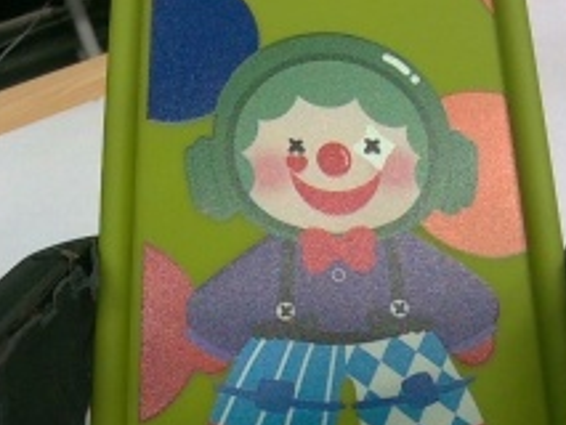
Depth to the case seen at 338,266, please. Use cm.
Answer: 8.5 centimeters
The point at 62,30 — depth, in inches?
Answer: 75.4 inches
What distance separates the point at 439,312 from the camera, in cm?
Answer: 8.3 centimeters
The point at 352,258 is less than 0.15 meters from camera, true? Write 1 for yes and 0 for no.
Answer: 1
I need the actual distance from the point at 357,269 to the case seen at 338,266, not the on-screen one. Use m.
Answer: 0.003 meters
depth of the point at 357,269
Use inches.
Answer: 3.3 inches
